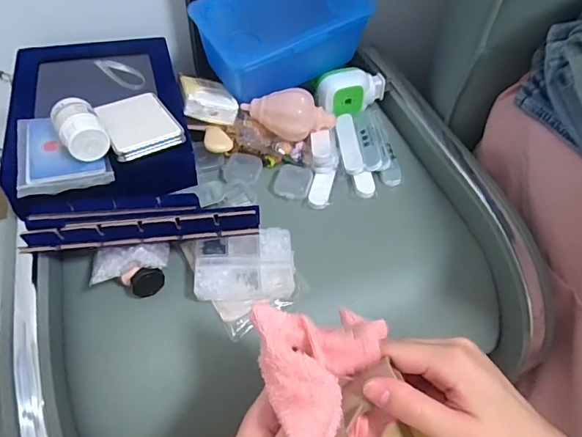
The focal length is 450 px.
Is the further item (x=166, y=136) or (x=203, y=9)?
(x=203, y=9)

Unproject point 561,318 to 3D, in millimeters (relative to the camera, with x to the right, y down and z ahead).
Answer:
(257, 95, 428)

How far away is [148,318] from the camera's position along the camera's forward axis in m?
0.367

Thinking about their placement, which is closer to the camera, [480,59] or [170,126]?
[170,126]

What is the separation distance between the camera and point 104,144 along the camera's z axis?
353mm

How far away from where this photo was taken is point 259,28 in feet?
1.404

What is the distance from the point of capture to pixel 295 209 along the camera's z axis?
442mm

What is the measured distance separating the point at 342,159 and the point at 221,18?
0.595 ft

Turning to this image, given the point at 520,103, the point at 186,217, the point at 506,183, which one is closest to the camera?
the point at 186,217

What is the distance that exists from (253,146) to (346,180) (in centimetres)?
10.0

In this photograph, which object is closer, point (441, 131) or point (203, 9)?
point (203, 9)

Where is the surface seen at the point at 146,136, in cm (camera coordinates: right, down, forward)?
(-11.9, -6.8, 37.2)

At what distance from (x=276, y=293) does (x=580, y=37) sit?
0.312 meters

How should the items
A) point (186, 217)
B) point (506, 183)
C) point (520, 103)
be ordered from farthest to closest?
point (506, 183) > point (520, 103) > point (186, 217)

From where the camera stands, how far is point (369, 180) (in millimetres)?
458

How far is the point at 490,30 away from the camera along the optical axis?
0.418 m

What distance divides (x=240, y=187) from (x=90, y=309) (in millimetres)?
171

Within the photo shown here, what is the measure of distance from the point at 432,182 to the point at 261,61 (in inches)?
8.33

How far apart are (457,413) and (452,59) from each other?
0.384 m

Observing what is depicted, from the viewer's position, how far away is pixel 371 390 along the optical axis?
0.237 meters

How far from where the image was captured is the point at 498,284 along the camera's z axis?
42.0cm

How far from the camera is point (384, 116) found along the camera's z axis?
1.712 ft

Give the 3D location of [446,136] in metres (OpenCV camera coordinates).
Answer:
(0.169, -0.090, 0.489)
